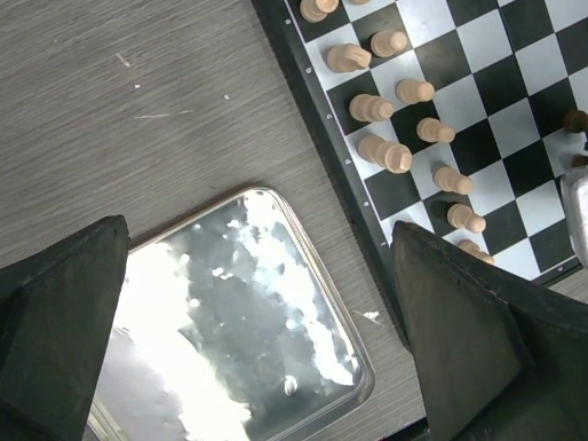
Operator: Could you tell me how far to the left or right the shiny silver tray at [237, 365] is from the fingers?
Robot: 17 millimetres left
Operator: Depth to the shiny silver tray, please.
A: 347 millimetres B: 231 millimetres C: 153 millimetres
Robot: A
